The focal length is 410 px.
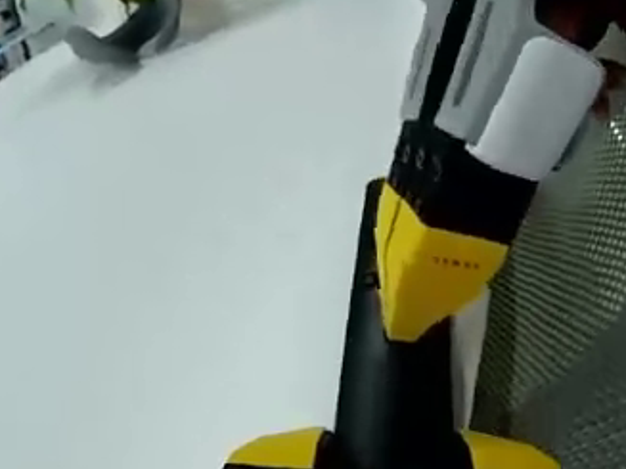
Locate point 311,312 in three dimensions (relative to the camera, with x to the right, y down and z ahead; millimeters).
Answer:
(-1, 32, 165)

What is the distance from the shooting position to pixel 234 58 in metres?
0.410

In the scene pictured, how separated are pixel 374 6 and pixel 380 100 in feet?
1.087

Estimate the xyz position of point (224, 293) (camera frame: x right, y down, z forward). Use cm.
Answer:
(-4.0, 2.6, 17.8)

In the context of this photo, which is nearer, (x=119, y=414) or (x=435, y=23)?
(x=435, y=23)

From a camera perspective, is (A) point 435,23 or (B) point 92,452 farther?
(B) point 92,452

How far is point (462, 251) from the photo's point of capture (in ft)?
0.311

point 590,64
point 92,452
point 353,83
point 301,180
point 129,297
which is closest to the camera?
point 590,64

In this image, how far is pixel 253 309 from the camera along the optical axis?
0.560ft

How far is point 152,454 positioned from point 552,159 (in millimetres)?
159

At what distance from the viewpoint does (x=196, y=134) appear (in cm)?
29.1

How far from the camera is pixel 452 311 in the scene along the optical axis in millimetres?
108

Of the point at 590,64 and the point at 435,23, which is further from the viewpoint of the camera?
the point at 435,23

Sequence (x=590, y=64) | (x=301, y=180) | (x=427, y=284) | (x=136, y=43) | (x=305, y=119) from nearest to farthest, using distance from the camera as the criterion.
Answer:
(x=590, y=64) < (x=427, y=284) < (x=301, y=180) < (x=305, y=119) < (x=136, y=43)

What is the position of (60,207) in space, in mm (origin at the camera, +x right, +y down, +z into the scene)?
(-187, -18, 254)

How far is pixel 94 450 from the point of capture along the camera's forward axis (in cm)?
13.0

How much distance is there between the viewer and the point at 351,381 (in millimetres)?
120

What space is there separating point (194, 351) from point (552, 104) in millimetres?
153

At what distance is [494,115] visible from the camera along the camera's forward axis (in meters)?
0.073

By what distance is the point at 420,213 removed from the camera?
95 mm

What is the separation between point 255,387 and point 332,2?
1.976 feet

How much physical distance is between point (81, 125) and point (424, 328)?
1.286ft

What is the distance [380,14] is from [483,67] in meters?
0.495
